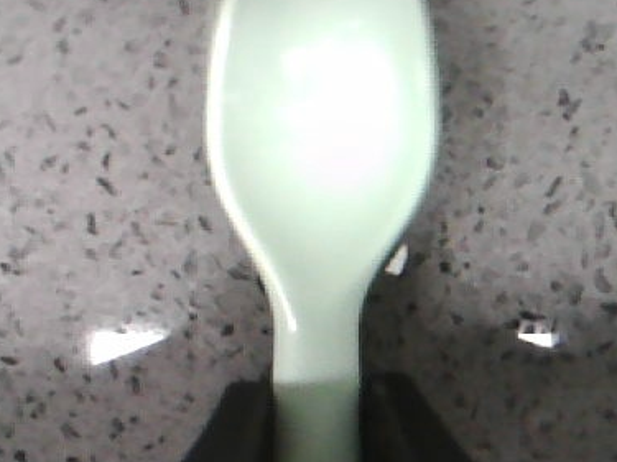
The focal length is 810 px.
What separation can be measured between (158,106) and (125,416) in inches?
2.01

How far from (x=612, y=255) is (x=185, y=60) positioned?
0.245 ft

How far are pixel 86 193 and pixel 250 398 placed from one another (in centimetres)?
4.6

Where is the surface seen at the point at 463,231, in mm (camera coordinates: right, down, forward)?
(25, 0, 131)

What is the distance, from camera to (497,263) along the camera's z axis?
131 millimetres

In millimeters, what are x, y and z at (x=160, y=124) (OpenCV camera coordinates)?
(-24, -17, 131)

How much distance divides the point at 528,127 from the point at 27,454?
0.319 feet

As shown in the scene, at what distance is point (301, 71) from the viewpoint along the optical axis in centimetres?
11.7

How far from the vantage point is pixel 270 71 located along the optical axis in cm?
11.7

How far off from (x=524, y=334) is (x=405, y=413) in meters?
0.036

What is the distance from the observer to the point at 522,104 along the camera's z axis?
0.424ft

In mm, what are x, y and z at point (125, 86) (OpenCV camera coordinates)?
(-29, -23, 131)

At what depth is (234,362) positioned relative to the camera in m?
0.133

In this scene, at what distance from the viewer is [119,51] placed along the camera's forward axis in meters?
0.130

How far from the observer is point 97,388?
13.4cm

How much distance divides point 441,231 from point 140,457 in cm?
6.2

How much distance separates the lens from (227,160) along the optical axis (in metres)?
0.119

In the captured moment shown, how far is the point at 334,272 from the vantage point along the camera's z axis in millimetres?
119
